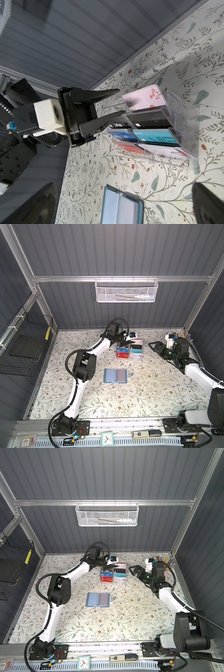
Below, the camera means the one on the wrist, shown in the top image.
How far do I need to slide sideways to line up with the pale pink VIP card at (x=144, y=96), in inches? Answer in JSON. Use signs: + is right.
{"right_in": 1.4}
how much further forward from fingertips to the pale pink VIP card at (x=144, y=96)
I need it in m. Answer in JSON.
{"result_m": 0.152}
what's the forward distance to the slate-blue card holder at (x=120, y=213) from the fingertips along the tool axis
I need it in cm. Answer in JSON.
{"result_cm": 13.0}
